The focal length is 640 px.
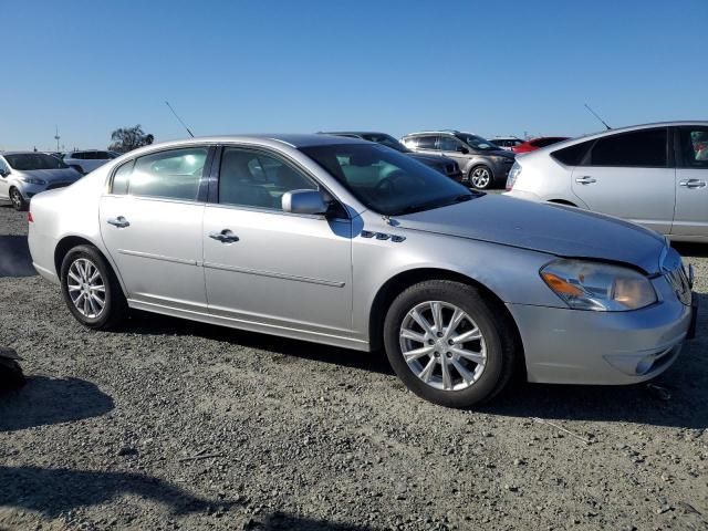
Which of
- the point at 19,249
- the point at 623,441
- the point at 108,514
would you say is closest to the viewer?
the point at 108,514

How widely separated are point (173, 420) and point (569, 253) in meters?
2.32

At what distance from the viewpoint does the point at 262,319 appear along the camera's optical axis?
13.7 ft

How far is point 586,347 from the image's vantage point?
10.6 ft

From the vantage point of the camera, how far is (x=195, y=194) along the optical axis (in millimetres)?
4469

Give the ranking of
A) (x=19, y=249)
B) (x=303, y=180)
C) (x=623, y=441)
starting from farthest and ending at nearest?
(x=19, y=249)
(x=303, y=180)
(x=623, y=441)

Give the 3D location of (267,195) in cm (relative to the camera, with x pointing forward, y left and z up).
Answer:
(420, 57, 46)

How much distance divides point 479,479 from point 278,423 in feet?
3.77

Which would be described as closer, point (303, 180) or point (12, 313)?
point (303, 180)

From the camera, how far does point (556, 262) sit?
3.29 meters

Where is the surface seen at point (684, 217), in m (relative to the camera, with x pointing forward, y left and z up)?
(6.85, -3.55, 0.52)

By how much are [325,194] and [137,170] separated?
1783 millimetres

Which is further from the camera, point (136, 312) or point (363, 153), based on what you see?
point (136, 312)

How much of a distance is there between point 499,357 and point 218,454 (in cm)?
152

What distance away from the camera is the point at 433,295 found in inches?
138

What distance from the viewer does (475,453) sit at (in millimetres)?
3094

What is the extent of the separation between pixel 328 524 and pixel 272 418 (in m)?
1.03

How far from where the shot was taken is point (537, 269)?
329 cm

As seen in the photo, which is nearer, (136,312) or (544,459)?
(544,459)

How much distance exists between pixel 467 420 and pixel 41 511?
6.81 ft

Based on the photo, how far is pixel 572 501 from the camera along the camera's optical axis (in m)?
2.67

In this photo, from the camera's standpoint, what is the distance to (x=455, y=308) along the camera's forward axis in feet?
11.3

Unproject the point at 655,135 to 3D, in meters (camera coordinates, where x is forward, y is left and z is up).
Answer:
(7.06, -3.34, 1.44)
